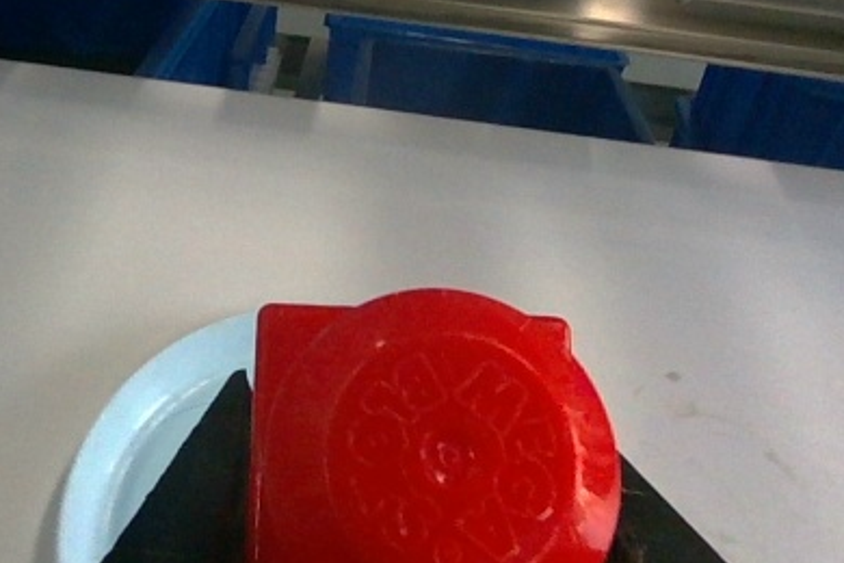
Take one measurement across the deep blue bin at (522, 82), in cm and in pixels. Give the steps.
Real size ≈ 39.6 cm
Opposite edges: (329, 57), (631, 97)
Size in the image = √((631 - 329)² + (97 - 57)²) = 305 px
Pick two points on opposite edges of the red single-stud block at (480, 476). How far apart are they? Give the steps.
Real size ≈ 3.0 cm
Opposite edges: (251, 463), (619, 485)
Size in the image = √((619 - 251)² + (485 - 463)²) = 369 px
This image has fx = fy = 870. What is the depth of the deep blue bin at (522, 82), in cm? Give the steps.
Distance from the camera = focal length × real size / size in the image = 870 × 39.6 / 305 = 113.0 cm
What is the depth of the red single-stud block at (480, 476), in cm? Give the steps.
Distance from the camera = focal length × real size / size in the image = 870 × 3.0 / 369 = 7.1 cm
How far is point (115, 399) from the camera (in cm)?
32.2
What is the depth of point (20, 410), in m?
0.343
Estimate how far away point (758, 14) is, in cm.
42.0
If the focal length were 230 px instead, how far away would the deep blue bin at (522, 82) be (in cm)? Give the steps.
Distance from the camera = focal length × real size / size in the image = 230 × 39.6 / 305 = 29.9 cm
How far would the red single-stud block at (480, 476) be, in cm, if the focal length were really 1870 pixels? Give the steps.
Distance from the camera = focal length × real size / size in the image = 1870 × 3.0 / 369 = 15.2 cm
